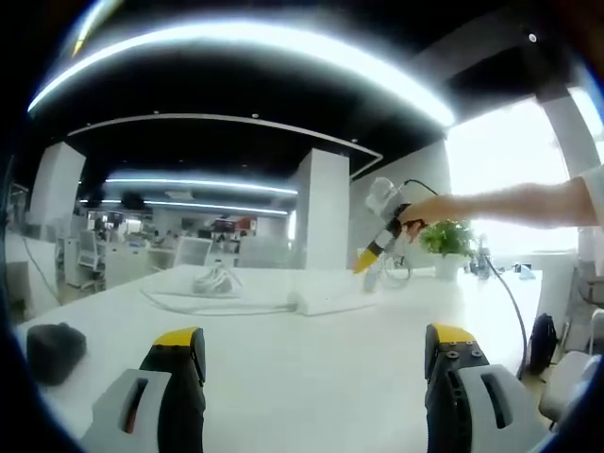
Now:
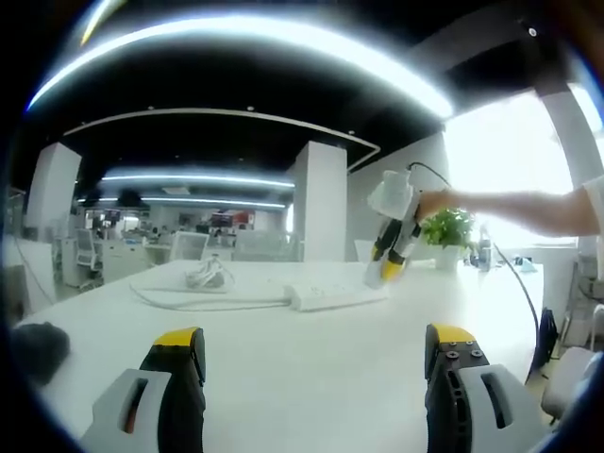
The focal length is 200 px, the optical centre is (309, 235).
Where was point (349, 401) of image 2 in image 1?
[354, 394]
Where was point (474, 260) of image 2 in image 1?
[474, 268]
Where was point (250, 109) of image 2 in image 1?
[254, 116]
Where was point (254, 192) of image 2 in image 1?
[256, 199]
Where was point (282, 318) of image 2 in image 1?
[290, 322]
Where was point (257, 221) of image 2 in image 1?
[259, 227]
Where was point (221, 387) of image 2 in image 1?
[238, 383]
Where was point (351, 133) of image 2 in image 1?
[354, 141]
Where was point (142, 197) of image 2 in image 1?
[146, 200]
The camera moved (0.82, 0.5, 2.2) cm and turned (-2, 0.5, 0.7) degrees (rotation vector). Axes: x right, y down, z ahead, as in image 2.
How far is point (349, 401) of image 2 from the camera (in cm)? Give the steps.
Same point in image 1: (354, 394)
Lens distortion: too large to triangulate
Depth ≈ 10.7 cm
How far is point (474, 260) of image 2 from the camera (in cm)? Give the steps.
Same point in image 1: (474, 268)
Lens distortion: too large to triangulate
Depth ≈ 92.9 cm
